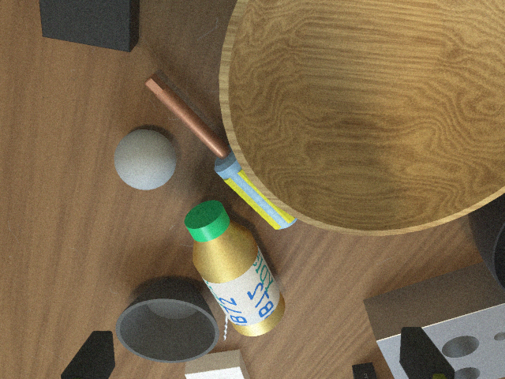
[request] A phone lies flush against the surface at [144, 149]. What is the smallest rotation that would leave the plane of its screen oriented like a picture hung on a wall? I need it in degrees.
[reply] approximately 40 deg
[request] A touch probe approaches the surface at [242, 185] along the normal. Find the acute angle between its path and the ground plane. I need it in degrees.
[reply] approximately 83 deg
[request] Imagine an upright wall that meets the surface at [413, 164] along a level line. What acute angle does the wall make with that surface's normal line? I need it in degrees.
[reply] approximately 52 deg
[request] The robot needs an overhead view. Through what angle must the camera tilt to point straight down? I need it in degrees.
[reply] approximately 34 deg
